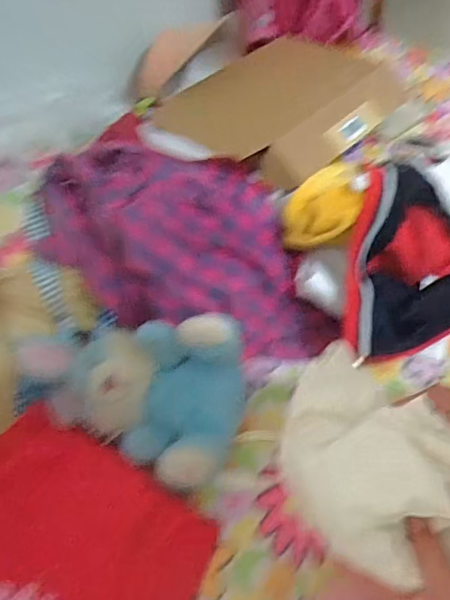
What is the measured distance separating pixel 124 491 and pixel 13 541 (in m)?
0.13

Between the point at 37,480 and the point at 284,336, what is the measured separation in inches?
14.28

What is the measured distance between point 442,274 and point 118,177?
0.47 m

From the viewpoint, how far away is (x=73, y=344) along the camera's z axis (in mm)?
647

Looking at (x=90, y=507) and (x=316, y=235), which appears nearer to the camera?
(x=90, y=507)

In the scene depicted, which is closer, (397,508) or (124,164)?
(397,508)

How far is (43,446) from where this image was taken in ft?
1.82

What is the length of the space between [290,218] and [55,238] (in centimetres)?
34.5

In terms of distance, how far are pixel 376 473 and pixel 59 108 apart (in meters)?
0.92

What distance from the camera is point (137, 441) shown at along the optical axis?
21.96 inches

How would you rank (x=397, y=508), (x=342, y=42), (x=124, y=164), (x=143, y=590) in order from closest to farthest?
(x=397, y=508)
(x=143, y=590)
(x=124, y=164)
(x=342, y=42)

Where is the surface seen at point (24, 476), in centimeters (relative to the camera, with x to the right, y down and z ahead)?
(-23.4, 20.5, 53.8)

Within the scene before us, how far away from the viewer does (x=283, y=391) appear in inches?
25.24

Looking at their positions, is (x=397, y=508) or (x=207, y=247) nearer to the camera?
(x=397, y=508)

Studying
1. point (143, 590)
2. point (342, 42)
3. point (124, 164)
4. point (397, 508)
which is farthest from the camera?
point (342, 42)

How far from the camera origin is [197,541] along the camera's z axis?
0.54 m

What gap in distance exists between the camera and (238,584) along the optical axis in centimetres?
51.3

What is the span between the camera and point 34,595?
491 mm

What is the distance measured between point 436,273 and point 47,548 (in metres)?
0.60

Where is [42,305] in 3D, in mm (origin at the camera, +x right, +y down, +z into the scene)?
(-258, 7, 652)

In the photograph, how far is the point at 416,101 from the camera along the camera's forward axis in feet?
3.19

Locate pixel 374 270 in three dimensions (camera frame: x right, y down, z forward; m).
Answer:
(0.203, -0.040, 0.629)

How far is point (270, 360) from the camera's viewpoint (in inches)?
26.39
